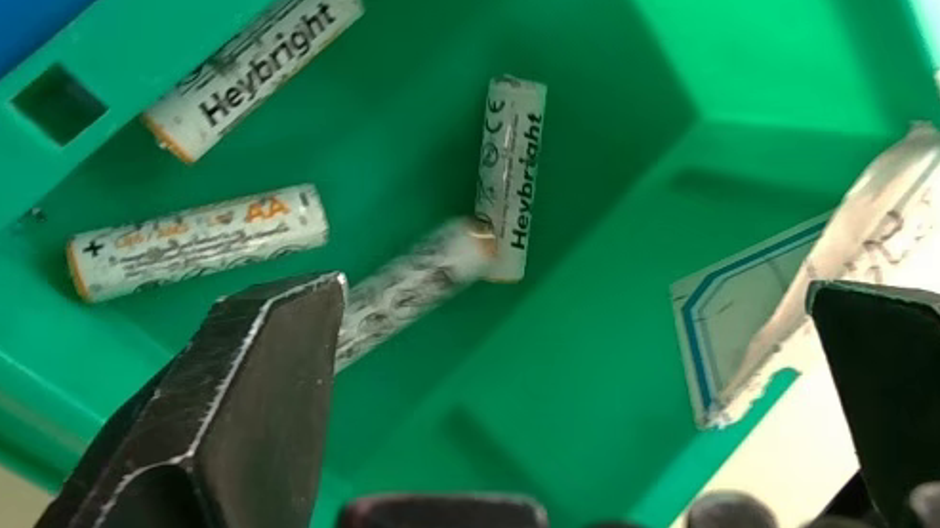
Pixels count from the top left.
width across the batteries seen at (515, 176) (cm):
1.5
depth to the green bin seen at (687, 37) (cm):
21.6
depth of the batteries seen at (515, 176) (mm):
210
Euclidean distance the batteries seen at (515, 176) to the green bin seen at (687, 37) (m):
0.065
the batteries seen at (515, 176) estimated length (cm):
5.6
